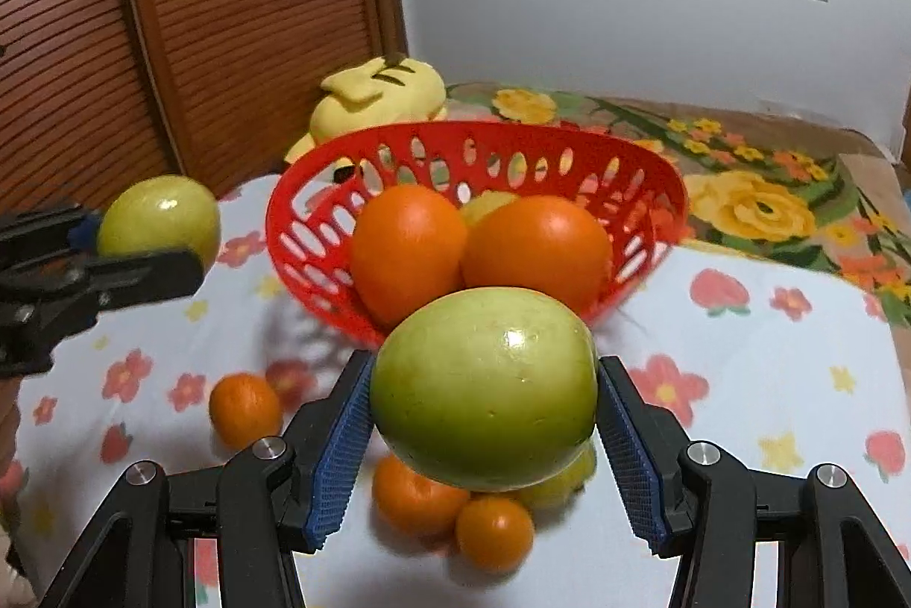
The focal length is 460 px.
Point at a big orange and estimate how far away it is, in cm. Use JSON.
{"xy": [540, 242], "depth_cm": 23.3}
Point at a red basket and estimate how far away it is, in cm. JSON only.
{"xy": [623, 182], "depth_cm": 29.9}
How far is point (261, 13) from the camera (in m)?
0.83
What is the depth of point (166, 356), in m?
0.29
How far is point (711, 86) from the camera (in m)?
1.79
